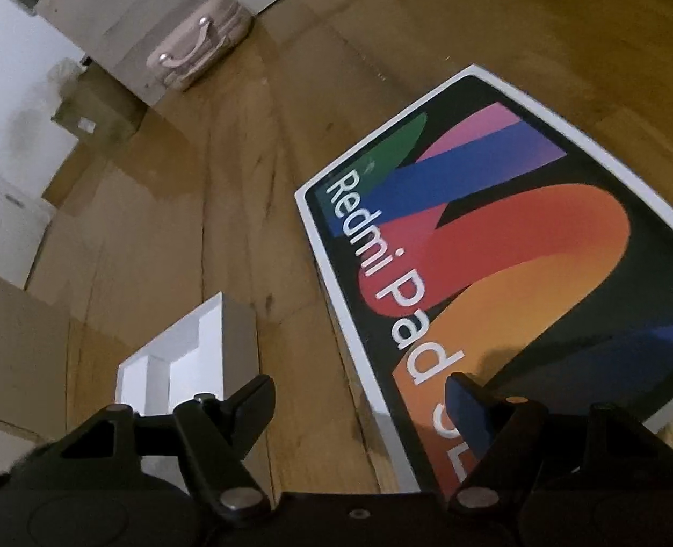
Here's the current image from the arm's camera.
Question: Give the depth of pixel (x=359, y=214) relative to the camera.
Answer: Roughly 25.1 centimeters from the viewpoint.

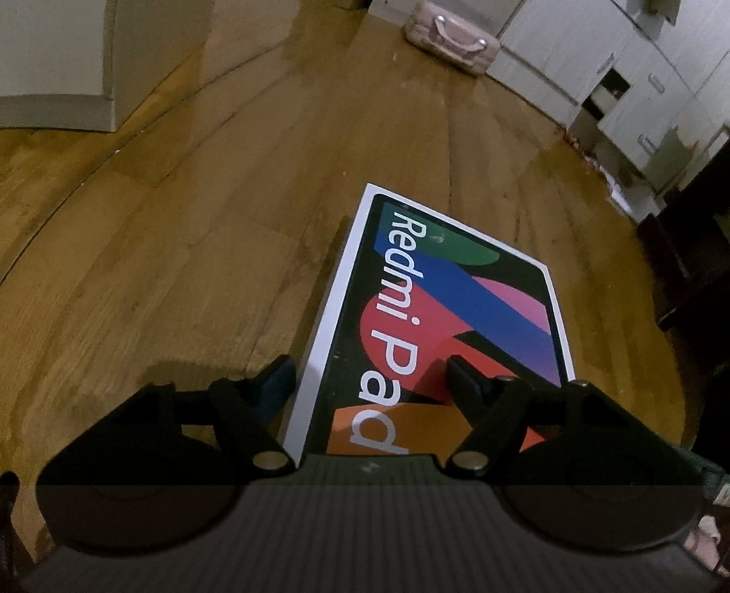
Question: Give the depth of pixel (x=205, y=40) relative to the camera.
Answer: Roughly 39.6 centimeters from the viewpoint.

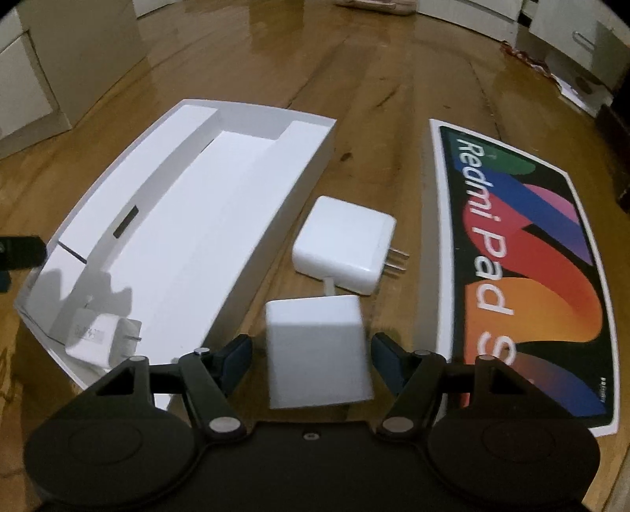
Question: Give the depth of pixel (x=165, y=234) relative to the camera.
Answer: Roughly 21.0 centimeters from the viewpoint.

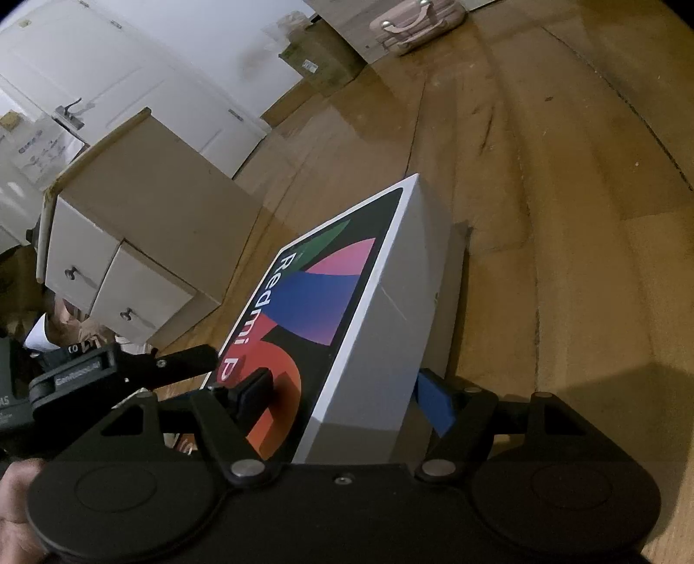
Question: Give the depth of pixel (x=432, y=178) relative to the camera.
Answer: Roughly 30.9 centimeters from the viewpoint.

